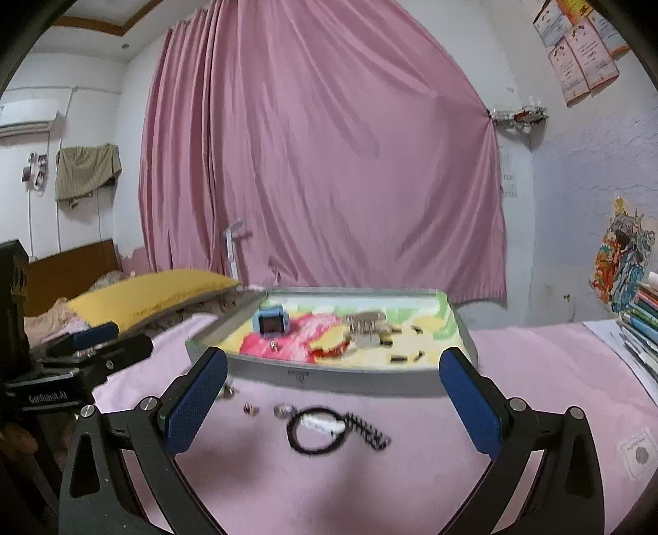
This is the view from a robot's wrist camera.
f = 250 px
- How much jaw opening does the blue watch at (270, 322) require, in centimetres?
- around 5.6 cm
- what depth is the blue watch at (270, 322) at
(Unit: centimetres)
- around 36.1 cm
